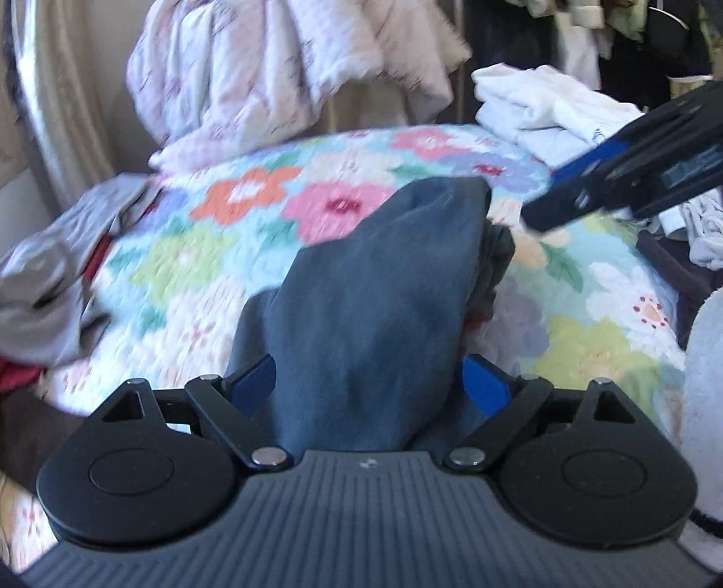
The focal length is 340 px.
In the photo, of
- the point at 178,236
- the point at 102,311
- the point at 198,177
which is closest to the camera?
the point at 102,311

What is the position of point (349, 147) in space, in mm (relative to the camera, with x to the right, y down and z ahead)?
(-31, -248, 595)

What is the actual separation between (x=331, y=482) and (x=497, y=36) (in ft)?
3.788

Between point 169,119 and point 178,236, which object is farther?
point 169,119

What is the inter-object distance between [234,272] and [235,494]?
0.323 metres

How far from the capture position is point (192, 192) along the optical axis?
527 millimetres

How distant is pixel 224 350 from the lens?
26.7cm

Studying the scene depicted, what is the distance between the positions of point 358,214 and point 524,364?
10.20 inches

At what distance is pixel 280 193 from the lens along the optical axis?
18.46 inches

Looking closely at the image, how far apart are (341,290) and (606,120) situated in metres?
0.517

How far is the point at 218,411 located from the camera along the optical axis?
7.6 centimetres

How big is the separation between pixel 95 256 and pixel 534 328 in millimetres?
564

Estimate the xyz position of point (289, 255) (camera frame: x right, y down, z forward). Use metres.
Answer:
(-0.081, -0.026, 0.351)

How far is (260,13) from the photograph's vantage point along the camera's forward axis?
0.560 m

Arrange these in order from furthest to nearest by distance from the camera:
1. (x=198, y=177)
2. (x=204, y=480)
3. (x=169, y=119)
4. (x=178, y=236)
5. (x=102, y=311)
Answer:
(x=169, y=119) > (x=198, y=177) > (x=178, y=236) > (x=102, y=311) > (x=204, y=480)

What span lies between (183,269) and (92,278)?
0.166 m

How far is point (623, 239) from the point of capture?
34.2cm

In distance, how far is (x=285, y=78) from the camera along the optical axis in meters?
0.629

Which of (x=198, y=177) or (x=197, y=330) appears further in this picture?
(x=198, y=177)

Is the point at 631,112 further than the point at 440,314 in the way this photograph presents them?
Yes

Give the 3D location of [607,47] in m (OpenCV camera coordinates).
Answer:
(0.927, -0.892, 0.793)

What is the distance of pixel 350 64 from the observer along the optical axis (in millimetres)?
576

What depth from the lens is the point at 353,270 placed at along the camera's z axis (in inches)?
8.76
